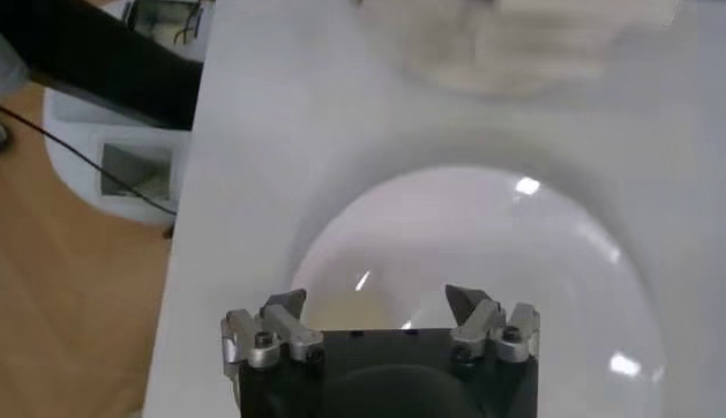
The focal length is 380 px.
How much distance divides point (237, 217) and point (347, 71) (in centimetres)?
17.7

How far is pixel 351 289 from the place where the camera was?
0.330m

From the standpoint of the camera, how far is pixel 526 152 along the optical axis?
1.170ft

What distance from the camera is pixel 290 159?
361mm

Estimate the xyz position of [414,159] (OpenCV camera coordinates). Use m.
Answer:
(0.049, -0.046, 0.358)

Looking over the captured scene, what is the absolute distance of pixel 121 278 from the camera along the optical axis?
1115mm

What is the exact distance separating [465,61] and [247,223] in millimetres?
257

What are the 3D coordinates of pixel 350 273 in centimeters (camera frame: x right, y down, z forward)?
(-1.1, 5.6, 33.0)

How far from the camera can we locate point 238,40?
1.247 ft

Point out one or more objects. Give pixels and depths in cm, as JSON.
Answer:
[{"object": "cream baozi", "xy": [342, 313], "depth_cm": 32.6}, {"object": "plate", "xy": [515, 261], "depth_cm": 33.6}]

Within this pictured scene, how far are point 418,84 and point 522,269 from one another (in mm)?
198

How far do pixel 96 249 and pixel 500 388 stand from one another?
130.6cm

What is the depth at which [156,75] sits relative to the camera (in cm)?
80.5

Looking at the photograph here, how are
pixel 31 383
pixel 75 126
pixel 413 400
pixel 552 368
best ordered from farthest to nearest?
pixel 31 383 → pixel 75 126 → pixel 552 368 → pixel 413 400

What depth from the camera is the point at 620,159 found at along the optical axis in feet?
1.160

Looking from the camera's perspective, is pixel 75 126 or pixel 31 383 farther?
pixel 31 383

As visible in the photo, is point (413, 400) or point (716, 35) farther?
point (716, 35)

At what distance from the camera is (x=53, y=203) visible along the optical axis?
115.3 centimetres
